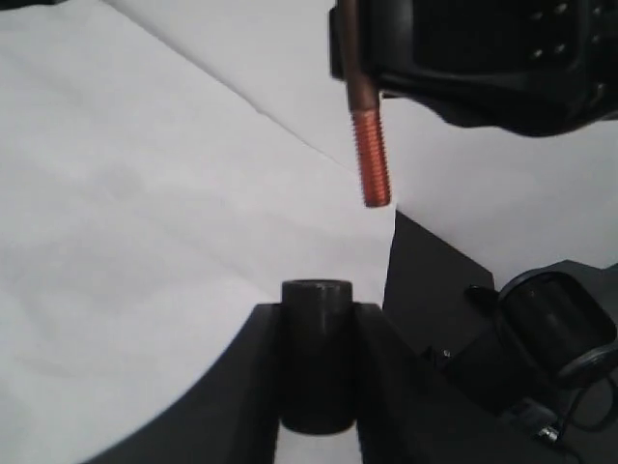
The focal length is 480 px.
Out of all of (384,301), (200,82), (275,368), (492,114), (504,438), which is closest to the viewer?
(504,438)

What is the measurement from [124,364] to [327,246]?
0.280 metres

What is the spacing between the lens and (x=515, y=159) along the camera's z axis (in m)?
0.654

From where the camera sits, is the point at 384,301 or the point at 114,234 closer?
the point at 114,234

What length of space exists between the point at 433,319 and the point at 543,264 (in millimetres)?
251

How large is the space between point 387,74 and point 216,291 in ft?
1.110

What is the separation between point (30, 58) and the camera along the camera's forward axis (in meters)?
0.549

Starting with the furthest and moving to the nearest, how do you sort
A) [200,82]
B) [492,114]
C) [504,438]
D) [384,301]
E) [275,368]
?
1. [200,82]
2. [384,301]
3. [492,114]
4. [275,368]
5. [504,438]

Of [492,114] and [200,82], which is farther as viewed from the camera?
[200,82]

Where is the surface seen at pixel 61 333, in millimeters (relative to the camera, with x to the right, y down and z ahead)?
(-176, 87, 342)

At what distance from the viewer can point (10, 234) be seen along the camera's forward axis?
1.219 feet

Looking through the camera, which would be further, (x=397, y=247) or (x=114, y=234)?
(x=397, y=247)

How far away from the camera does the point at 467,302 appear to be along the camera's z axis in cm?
64.9

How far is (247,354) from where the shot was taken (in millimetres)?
89

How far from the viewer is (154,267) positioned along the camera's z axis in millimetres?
422

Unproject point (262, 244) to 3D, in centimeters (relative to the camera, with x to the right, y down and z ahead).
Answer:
(-5.1, 3.5, 51.6)

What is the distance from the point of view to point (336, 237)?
1.946ft

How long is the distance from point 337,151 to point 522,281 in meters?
0.366

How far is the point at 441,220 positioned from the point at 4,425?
1.979ft

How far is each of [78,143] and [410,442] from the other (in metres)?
0.498

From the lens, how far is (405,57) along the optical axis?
13.7 centimetres

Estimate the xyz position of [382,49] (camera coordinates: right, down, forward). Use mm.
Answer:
(20, -44, 132)

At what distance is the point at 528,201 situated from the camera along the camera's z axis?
0.677 meters
